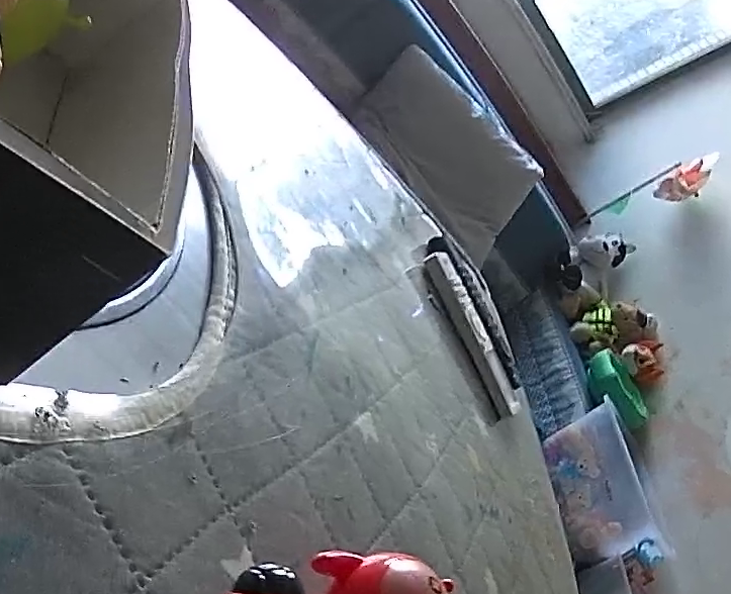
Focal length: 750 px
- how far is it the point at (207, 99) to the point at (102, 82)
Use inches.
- 6.6 inches
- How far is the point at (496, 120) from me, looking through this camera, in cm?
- 228.9 centimetres
